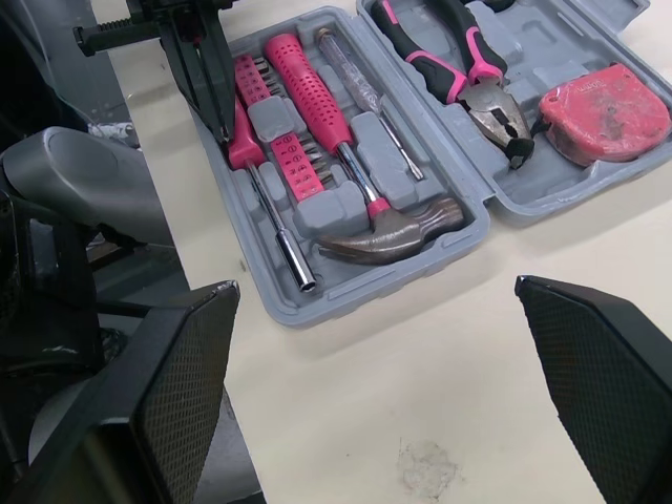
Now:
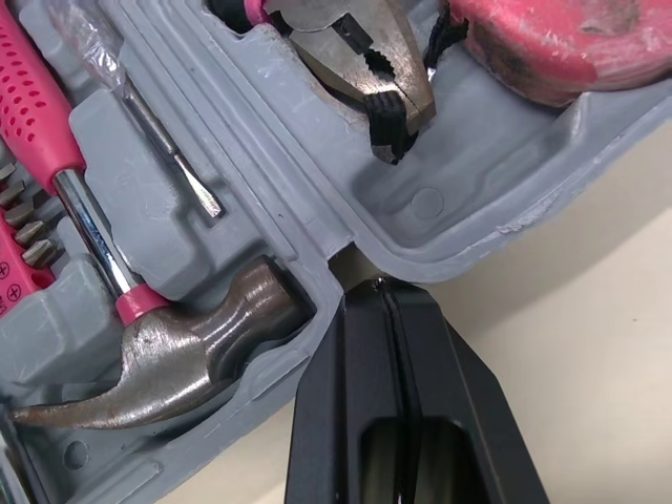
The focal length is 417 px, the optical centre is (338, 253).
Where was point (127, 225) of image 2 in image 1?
[380, 171]
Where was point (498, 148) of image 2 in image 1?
[554, 179]
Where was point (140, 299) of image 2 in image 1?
[381, 204]
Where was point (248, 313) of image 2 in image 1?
[443, 215]
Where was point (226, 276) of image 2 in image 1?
[424, 204]
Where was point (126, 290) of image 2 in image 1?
[373, 199]
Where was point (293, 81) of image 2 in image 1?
[470, 129]
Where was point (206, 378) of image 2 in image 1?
[419, 240]
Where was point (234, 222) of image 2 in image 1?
[429, 183]
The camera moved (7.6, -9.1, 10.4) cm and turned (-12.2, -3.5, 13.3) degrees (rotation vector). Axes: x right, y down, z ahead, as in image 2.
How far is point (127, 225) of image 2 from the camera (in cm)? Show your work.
Match in image 1: (380, 171)
Lens distortion: small
Without the rotation = (380, 171) rotated by (12.2, 3.5, -13.3) degrees = (377, 62)
Parallax in x = 377 - 127 = 250 px
Pixels from centre = 377 - 338 = 39 px
Depth = (focal length · move right - pixels from centre · move ahead) / parallax = (417 · 7.6 - 39 · 10.4) / 250 = (3169.2 - 405.6) / 250 = 2763.6 / 250 = 11.1 cm
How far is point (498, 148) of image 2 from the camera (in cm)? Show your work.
Match in image 1: (554, 179)
Lens distortion: small
Without the rotation = (554, 179) rotated by (12.2, 3.5, -13.3) degrees = (569, 20)
Parallax in y = 20 - 148 = -128 px
Pixels from centre = 20 - 253 = -233 px
Depth = (focal length · move down - pixels from centre · move ahead) / parallax = (417 · (-9.1) - (-233) · 10.4) / (-128) = (-3794.7 - (-2423.2)) / (-128) = -1371.5 / (-128) = 10.7 cm
